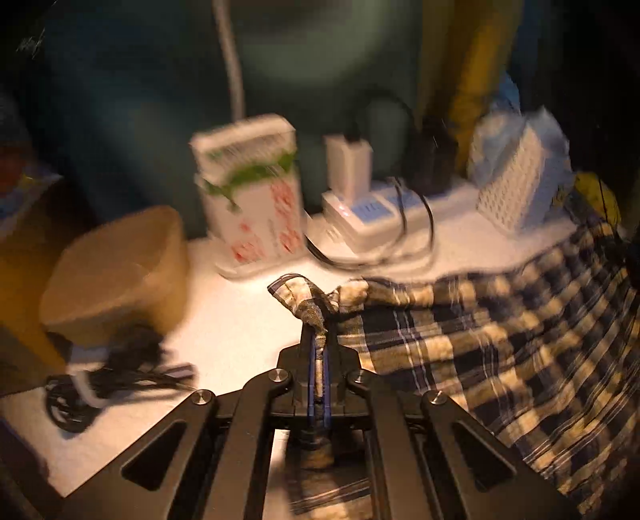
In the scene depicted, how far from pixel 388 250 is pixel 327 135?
119 mm

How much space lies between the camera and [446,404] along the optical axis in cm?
5.9

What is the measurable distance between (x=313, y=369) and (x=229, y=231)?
0.422 feet

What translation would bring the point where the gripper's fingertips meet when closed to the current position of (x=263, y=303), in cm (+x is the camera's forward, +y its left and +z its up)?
(5.4, 4.3, 0.4)

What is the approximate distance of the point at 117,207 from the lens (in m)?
0.195

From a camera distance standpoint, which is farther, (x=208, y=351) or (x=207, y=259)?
(x=207, y=259)

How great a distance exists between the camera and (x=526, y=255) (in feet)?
0.663

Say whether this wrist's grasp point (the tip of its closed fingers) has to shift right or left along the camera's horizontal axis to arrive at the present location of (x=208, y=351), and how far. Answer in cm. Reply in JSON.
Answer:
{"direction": "left", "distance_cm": 7.9}

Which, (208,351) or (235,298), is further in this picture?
(235,298)

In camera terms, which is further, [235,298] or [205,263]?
[205,263]

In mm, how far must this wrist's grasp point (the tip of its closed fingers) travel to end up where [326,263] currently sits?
83

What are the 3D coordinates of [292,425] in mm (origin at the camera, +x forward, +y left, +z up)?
(65, 9, -51)

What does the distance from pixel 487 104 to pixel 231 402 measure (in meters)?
0.338

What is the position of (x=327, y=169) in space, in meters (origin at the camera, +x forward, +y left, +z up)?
(0.229, -0.007, 0.093)

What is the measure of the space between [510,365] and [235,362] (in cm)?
19.2

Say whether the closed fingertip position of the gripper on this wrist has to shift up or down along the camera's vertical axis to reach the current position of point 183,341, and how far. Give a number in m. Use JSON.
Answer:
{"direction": "down", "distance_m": 0.024}

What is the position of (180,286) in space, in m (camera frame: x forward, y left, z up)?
(0.169, 0.108, -0.018)

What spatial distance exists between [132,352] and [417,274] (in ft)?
0.766

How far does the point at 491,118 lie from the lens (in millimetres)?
190

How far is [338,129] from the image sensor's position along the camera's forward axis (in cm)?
19.8

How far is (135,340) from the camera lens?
0.435 feet

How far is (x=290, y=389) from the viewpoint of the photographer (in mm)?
75

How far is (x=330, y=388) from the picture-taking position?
0.244ft

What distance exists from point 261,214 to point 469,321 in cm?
17.4

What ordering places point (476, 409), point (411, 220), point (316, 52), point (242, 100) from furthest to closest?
1. point (411, 220)
2. point (242, 100)
3. point (316, 52)
4. point (476, 409)

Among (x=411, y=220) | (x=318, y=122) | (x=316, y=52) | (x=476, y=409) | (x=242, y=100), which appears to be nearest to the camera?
(x=476, y=409)

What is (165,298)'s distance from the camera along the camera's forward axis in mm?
148
